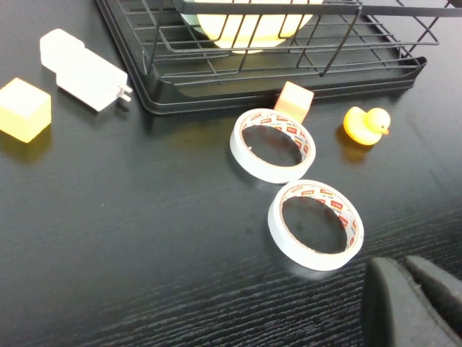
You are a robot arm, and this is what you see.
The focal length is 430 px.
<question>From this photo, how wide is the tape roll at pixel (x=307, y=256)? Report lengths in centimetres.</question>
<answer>approx. 9.2 cm</answer>
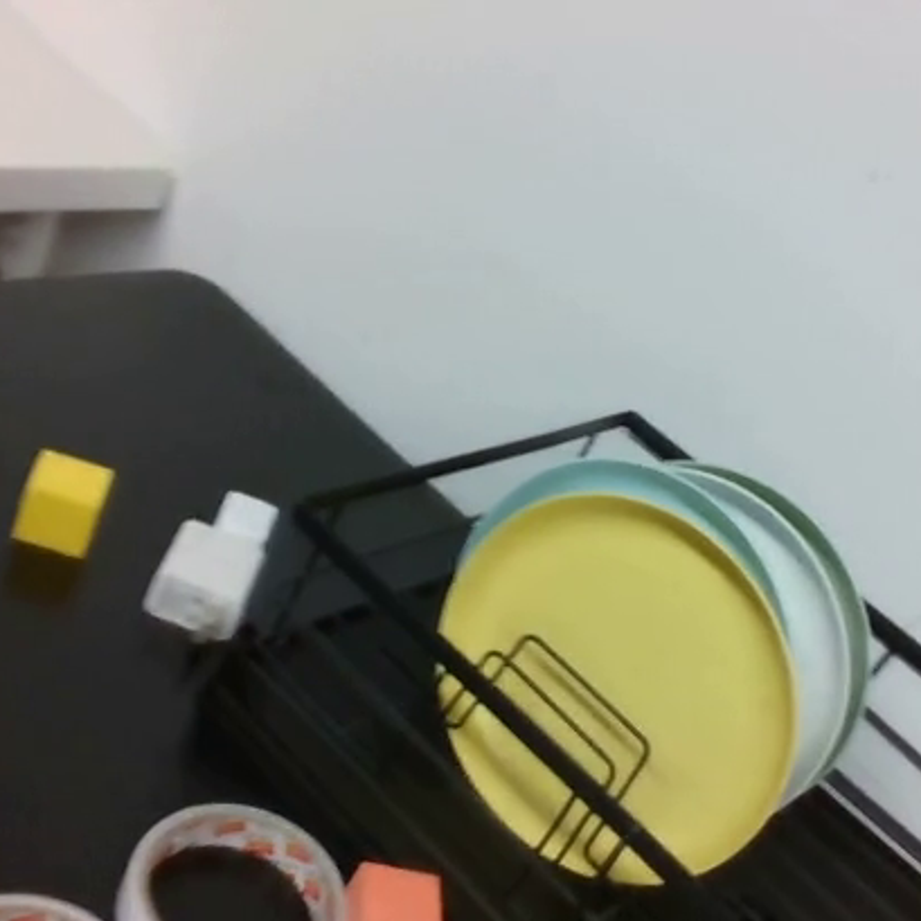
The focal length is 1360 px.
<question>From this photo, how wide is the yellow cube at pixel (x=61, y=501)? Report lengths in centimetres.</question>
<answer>approx. 3.7 cm</answer>
